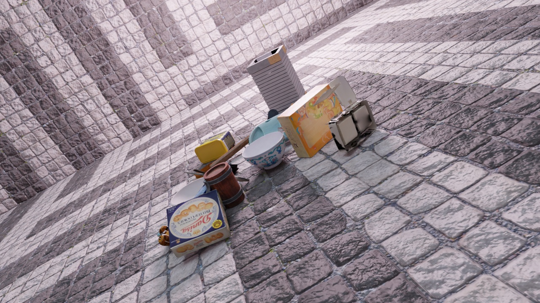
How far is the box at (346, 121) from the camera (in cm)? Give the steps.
Edge pixels: (329, 82), (361, 140)
Actual size across the line of sight ~ 17.8 cm
Size in pixels = sqrt((361 - 329)**2 + (140 - 82)**2) = 66 px
Focal length ~ 390 px
Depth = focal length * actual size / size in pixels = 390 * 17.8 / 66 = 105.2 cm
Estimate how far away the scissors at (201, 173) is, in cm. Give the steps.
Edge pixels: (185, 171), (249, 180)
Actual size across the line of sight ~ 19.7 cm
Size in pixels = sqrt((249 - 185)**2 + (180 - 171)**2) = 65 px
Depth = focal length * actual size / size in pixels = 390 * 19.7 / 65 = 118.2 cm
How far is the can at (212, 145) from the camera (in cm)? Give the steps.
Edge pixels: (198, 158), (233, 137)
Actual size across the line of sight ~ 16.5 cm
Size in pixels = sqrt((233 - 198)**2 + (158 - 137)**2) = 41 px
Depth = focal length * actual size / size in pixels = 390 * 16.5 / 41 = 157.0 cm
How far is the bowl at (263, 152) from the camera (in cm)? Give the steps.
Edge pixels: (242, 153), (284, 153)
Actual size across the line of sight ~ 12.9 cm
Size in pixels = 284 - 242 = 42 px
Depth = focal length * actual size / size in pixels = 390 * 12.9 / 42 = 119.8 cm
